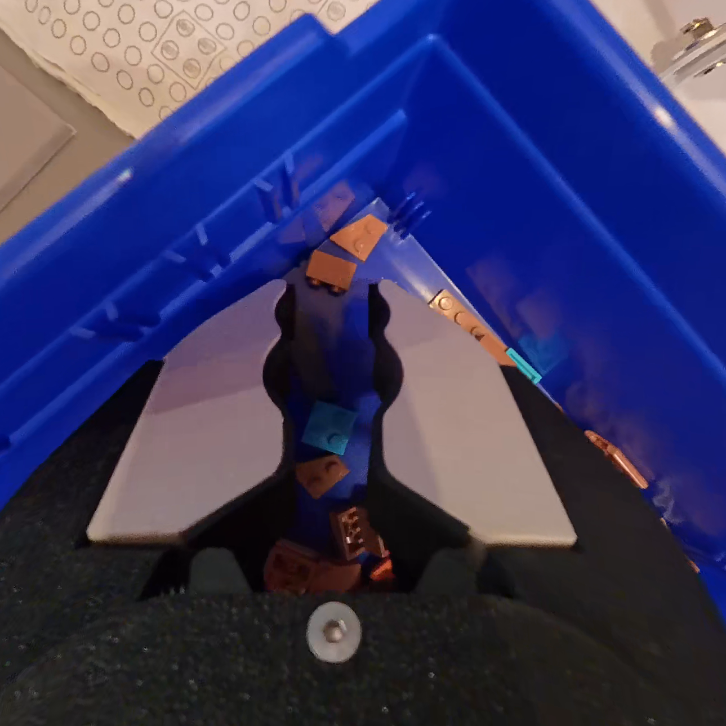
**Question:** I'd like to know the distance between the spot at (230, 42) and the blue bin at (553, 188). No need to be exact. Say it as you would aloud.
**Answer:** Five inches.

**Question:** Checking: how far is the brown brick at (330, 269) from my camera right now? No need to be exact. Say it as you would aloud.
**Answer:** Six inches.

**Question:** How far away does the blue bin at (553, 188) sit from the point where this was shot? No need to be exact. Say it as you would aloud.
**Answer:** Four inches.

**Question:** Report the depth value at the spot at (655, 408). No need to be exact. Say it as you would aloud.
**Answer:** Five inches.

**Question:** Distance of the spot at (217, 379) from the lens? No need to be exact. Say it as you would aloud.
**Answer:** Three inches.

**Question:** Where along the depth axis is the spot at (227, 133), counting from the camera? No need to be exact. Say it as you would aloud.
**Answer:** Three inches.

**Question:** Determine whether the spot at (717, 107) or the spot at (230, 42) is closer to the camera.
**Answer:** The spot at (230, 42).

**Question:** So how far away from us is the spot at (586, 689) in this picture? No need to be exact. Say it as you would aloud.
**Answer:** Two inches.

